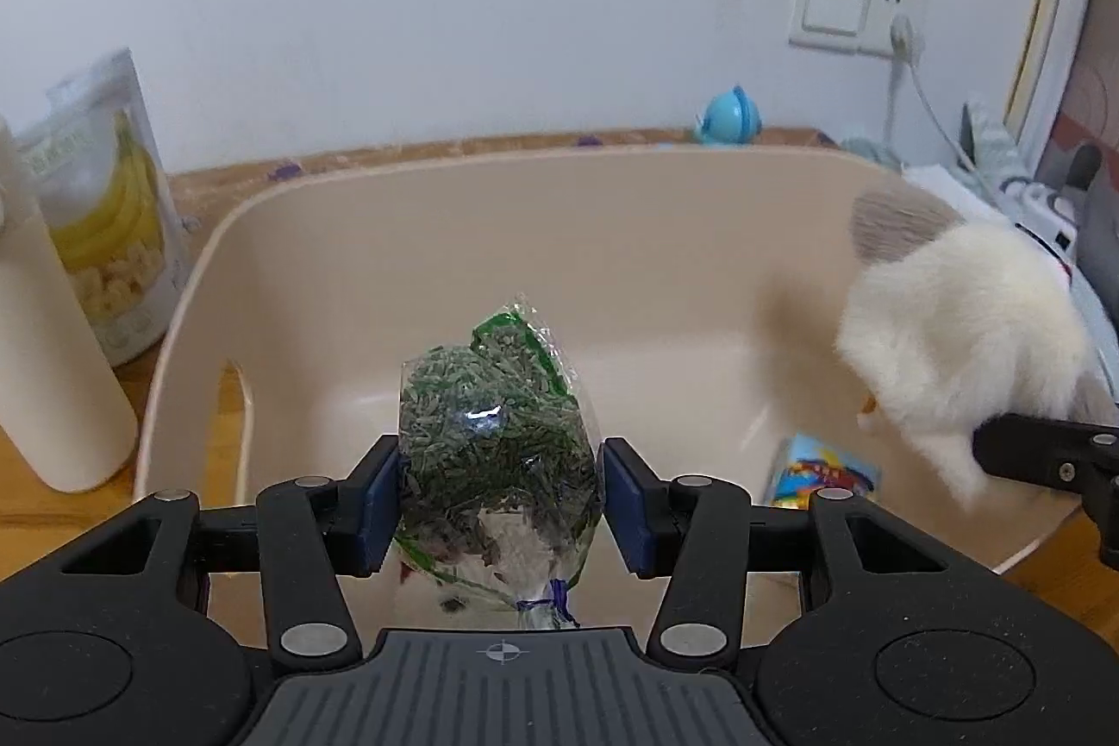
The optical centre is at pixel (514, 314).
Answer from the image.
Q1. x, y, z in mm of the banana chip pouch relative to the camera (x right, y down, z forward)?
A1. [-214, -75, 281]

